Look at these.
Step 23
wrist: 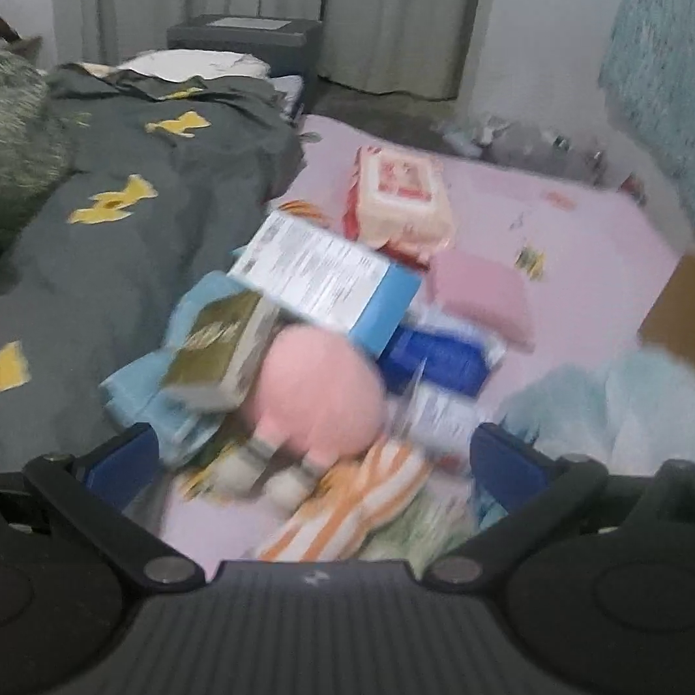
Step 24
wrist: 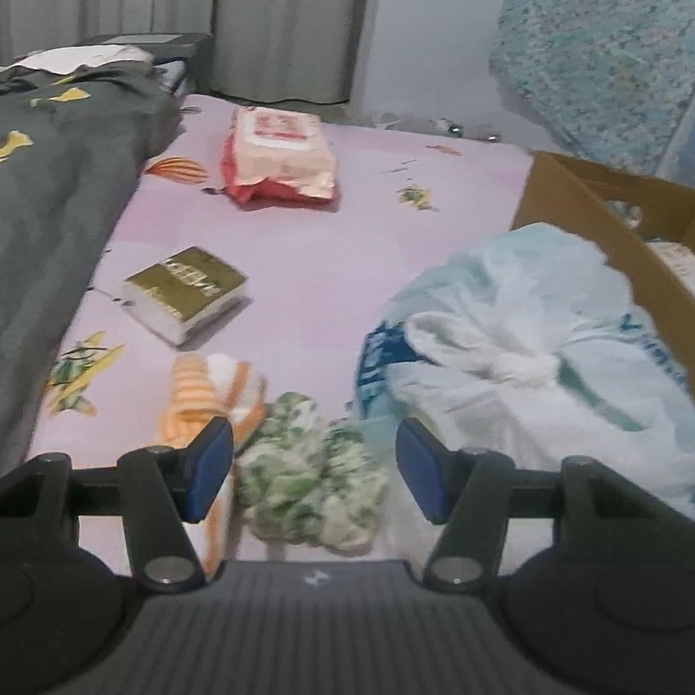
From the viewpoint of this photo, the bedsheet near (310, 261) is 16.4 inches away.
